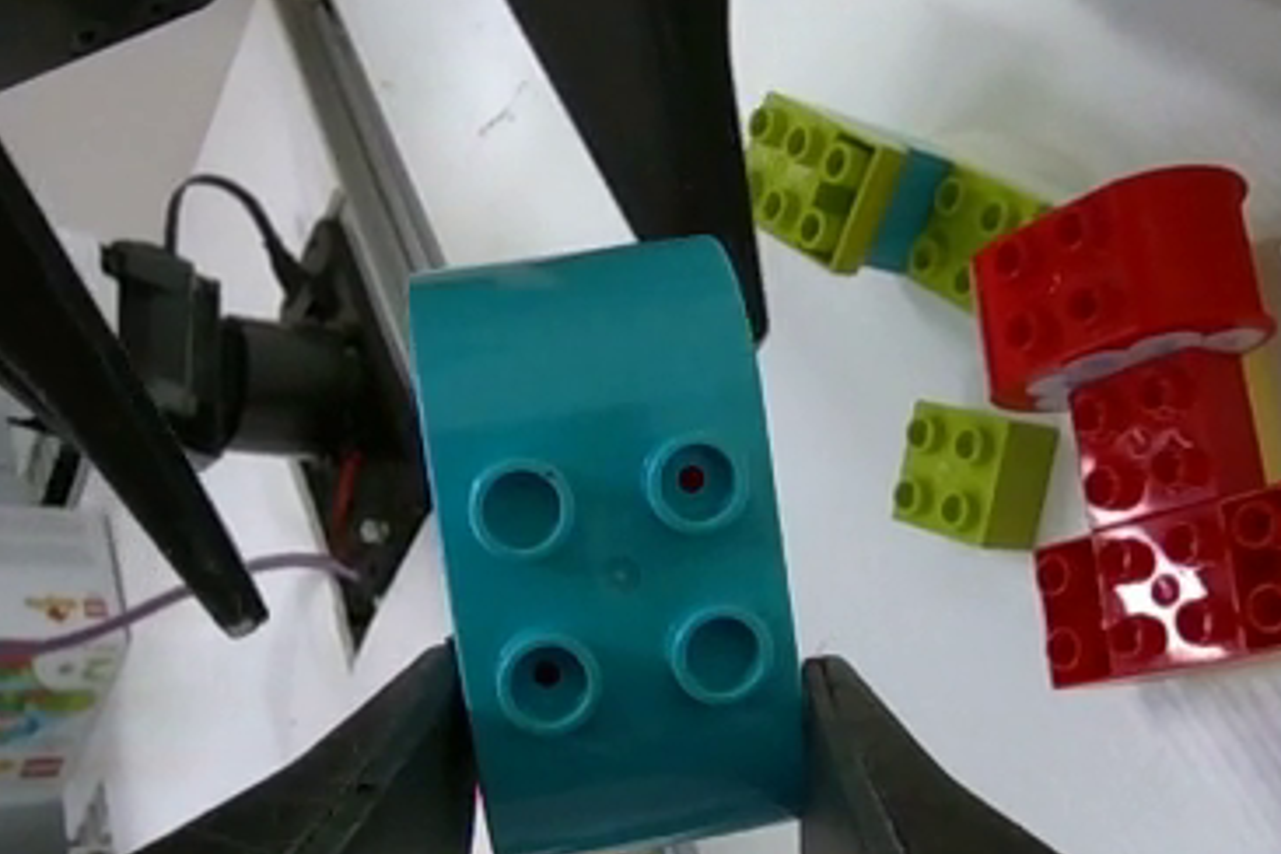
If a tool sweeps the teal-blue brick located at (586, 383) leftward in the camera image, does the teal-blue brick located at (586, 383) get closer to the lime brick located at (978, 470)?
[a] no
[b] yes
[a] no

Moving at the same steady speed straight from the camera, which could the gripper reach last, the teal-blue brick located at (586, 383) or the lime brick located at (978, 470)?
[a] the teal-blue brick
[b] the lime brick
[b] the lime brick

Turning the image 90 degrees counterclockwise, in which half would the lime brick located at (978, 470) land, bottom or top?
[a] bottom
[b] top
[b] top

